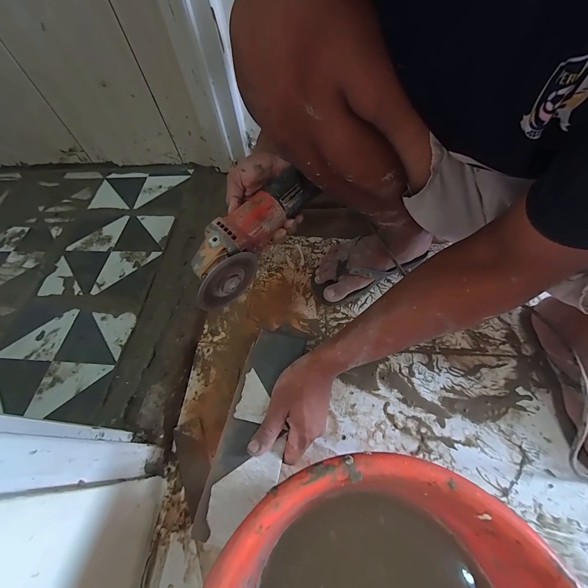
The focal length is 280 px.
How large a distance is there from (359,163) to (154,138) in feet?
2.046

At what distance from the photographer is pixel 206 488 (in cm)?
31.6

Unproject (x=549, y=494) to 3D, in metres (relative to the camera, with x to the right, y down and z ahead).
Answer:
(0.332, 0.261, 0.359)

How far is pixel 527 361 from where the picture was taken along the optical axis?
44.7 cm

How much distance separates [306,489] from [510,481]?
0.332 meters

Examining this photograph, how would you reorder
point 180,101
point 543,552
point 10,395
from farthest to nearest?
point 180,101
point 10,395
point 543,552

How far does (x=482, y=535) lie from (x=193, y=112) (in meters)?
0.836

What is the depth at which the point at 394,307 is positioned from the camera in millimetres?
310

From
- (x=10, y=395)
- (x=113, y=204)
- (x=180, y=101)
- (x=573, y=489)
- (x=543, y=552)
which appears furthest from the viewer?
(x=113, y=204)

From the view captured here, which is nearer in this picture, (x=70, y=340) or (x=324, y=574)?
(x=324, y=574)

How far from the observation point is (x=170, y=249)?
0.608 metres

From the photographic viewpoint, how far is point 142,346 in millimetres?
490

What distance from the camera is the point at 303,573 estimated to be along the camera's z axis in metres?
0.264

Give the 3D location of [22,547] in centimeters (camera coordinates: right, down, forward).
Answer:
(-19.4, 18.0, 19.7)

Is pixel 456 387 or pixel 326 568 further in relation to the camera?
pixel 456 387

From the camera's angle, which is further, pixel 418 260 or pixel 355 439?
pixel 418 260

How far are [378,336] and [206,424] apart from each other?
296 mm

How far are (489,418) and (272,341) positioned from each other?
0.340m

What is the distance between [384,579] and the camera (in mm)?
259

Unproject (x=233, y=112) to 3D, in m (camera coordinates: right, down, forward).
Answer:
(-0.130, -0.392, 0.596)

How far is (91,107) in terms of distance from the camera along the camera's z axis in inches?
24.94

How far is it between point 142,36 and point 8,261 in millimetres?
561

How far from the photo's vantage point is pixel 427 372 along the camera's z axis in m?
0.448
